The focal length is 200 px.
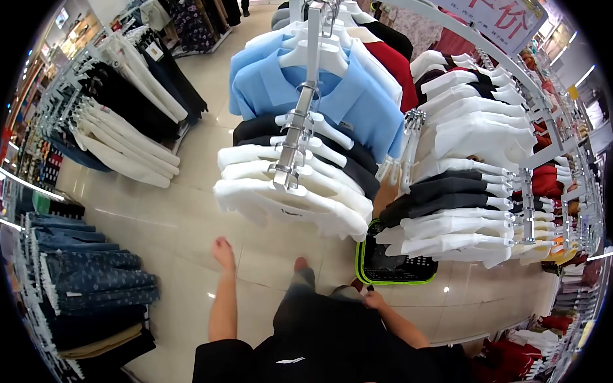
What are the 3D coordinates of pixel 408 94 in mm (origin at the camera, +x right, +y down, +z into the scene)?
(290, -279, 485)

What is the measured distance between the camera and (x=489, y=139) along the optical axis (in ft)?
1.235

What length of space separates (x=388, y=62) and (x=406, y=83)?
0.301ft

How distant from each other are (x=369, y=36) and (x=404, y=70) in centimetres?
12.9

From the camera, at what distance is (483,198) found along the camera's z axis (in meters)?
0.429

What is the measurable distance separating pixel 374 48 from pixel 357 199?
1.211ft

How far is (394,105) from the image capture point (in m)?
0.358

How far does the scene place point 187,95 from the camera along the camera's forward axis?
140.3 centimetres

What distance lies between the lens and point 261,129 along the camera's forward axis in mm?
485

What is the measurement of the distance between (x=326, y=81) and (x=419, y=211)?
1.479ft

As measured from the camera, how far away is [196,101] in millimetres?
1535

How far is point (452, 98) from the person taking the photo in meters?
0.467

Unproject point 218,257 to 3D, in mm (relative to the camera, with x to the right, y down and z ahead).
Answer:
(-282, 212, 586)

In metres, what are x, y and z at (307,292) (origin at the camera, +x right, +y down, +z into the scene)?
(0.003, 0.372, 0.691)

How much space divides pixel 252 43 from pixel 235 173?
33.5 centimetres

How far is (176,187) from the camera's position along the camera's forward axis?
62.14 inches

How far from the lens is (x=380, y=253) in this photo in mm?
1367

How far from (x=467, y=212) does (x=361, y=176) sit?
0.333 meters
